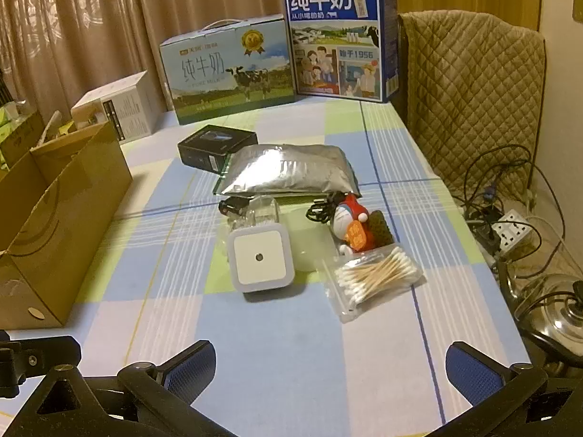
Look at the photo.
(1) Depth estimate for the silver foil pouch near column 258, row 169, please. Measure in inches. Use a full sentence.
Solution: The silver foil pouch near column 258, row 169 is at a depth of 18.5 inches.
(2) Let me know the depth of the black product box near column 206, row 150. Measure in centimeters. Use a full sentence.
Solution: The camera is separated from the black product box near column 206, row 150 by 54.3 centimeters.
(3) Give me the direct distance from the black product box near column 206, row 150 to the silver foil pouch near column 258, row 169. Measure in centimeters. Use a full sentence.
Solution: distance from the black product box near column 206, row 150 to the silver foil pouch near column 258, row 169 is roughly 14.1 centimeters
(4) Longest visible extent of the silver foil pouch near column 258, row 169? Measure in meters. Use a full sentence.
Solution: Measured end to end, the silver foil pouch near column 258, row 169 is approximately 0.187 meters.
